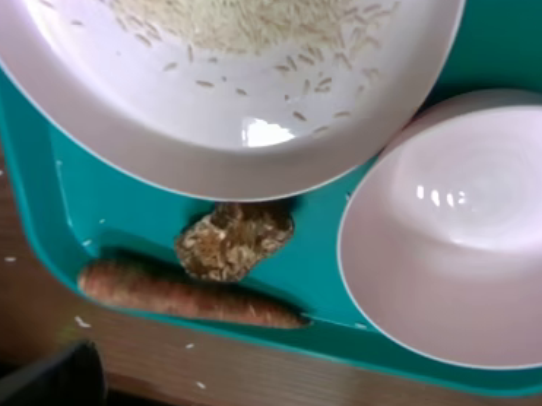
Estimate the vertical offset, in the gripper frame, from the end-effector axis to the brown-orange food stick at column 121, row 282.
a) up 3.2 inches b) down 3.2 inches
b) down 3.2 inches

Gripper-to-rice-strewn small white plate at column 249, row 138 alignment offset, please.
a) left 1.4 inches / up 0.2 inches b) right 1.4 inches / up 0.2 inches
a) left 1.4 inches / up 0.2 inches

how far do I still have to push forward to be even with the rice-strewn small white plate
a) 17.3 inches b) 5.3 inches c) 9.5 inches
b) 5.3 inches

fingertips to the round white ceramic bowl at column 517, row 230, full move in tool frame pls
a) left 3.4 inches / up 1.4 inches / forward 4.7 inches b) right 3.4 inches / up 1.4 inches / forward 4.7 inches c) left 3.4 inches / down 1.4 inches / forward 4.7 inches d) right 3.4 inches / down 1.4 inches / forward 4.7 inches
d) right 3.4 inches / down 1.4 inches / forward 4.7 inches

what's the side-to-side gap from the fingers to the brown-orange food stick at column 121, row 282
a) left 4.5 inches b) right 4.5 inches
a) left 4.5 inches

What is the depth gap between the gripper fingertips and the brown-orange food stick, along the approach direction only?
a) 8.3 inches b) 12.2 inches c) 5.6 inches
c) 5.6 inches

